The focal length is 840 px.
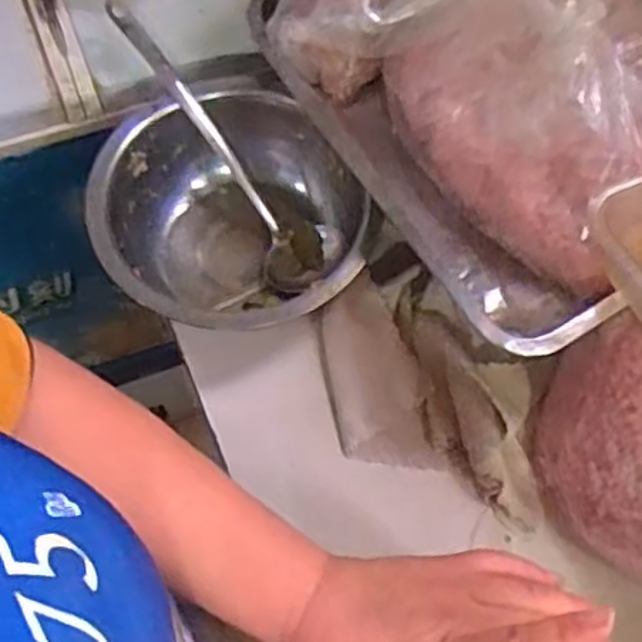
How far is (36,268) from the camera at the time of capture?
0.93m

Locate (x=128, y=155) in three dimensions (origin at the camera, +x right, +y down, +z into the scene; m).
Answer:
(-0.156, -0.134, 0.696)

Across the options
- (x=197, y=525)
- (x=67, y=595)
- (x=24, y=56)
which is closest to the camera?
(x=67, y=595)

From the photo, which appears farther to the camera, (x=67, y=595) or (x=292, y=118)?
(x=292, y=118)

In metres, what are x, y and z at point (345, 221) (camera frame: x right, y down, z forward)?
(0.021, -0.083, 0.715)

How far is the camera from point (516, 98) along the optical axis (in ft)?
1.89

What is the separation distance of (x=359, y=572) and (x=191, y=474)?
108 mm

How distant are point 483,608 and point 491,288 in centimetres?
25.1

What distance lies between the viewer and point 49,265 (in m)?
0.93

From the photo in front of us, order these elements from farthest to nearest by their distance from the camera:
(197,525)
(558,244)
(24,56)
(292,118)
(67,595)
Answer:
(24,56) → (292,118) → (558,244) → (197,525) → (67,595)

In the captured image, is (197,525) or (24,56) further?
(24,56)

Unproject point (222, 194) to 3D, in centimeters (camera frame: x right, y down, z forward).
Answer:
(-8.6, -11.0, 74.6)

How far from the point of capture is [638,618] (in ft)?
1.93

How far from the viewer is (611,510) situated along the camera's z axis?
1.870 feet

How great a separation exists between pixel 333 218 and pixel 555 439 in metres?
0.26

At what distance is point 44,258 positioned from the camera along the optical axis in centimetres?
91.8

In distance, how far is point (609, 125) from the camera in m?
0.53

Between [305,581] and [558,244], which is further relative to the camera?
[558,244]

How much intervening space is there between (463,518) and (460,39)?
34.9cm

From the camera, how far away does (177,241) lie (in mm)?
733

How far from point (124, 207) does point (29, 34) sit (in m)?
0.22

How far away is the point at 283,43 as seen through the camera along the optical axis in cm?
63.7

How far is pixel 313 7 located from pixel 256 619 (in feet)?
1.43
